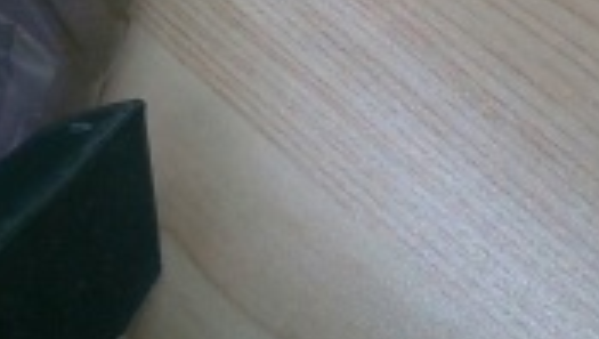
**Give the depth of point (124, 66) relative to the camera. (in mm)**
118

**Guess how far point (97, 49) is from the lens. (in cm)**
11.3

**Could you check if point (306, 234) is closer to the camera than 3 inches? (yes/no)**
no

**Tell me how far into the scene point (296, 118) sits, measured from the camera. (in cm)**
11.1

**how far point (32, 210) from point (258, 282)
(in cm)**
3.9

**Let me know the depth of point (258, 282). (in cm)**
10.2

